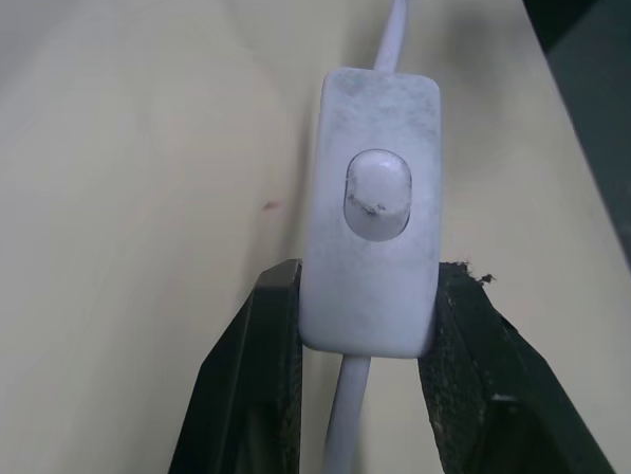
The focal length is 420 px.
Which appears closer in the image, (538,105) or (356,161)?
(356,161)

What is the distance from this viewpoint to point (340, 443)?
0.261 feet

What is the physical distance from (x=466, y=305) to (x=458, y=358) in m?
0.010

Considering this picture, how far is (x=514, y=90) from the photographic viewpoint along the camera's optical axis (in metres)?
0.243

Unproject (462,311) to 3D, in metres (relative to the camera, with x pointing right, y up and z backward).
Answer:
(0.025, -0.013, -0.070)

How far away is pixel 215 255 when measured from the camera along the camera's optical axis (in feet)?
0.548

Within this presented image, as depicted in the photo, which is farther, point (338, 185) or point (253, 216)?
point (253, 216)

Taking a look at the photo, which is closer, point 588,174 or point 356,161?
point 356,161

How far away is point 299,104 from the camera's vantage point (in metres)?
0.220

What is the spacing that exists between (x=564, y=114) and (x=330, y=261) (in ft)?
0.761

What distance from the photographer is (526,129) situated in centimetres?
22.6

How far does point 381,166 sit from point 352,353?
35mm

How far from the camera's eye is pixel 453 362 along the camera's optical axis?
0.223ft

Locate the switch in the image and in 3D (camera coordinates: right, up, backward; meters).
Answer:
(376, 253), at (0.011, -0.003, -0.077)

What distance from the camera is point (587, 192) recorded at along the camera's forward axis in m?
0.209

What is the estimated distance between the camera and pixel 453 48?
25.8cm

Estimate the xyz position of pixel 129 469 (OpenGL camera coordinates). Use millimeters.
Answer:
(-54, -68, -122)
